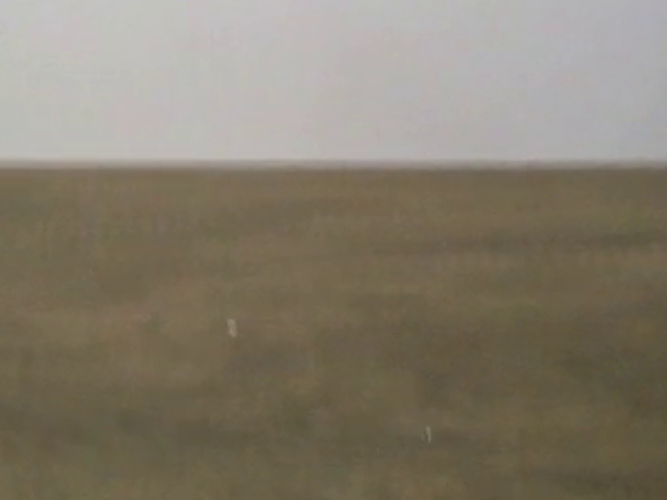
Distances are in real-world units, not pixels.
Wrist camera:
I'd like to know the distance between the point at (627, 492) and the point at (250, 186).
11.0 in or so.
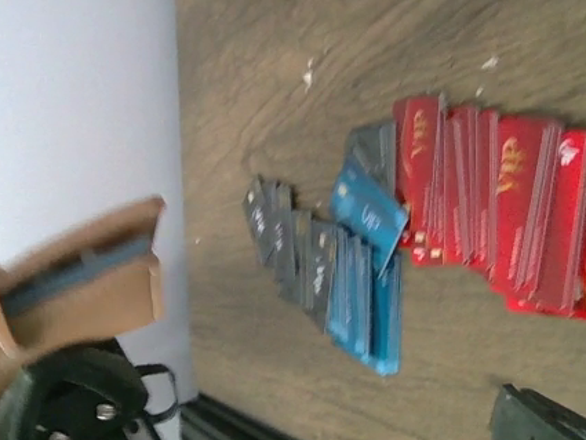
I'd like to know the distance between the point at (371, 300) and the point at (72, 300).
10.0 in or so.
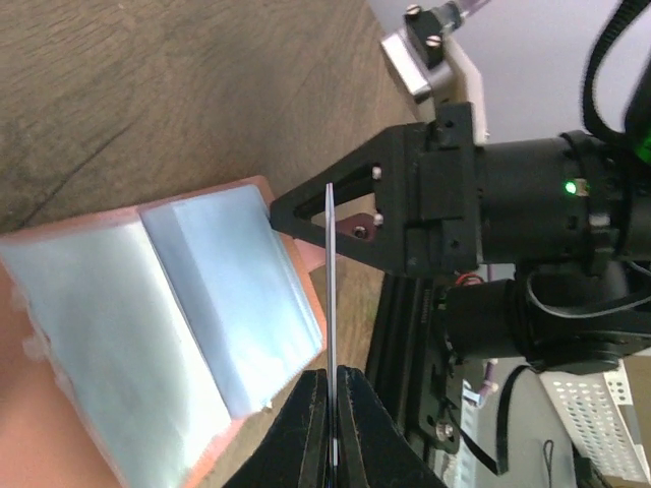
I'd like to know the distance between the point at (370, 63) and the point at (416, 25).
7.9 in or so.
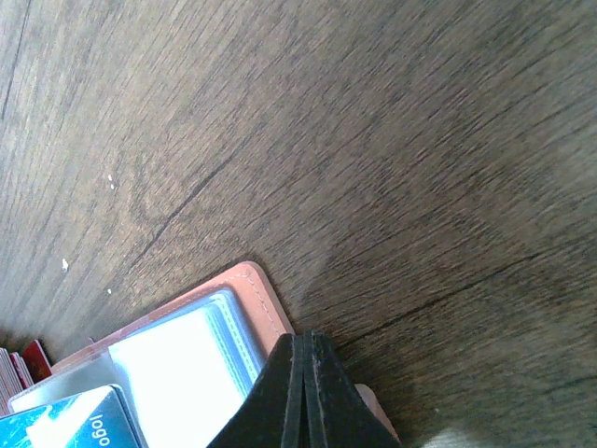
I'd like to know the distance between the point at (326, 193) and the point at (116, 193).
3.4 in or so.
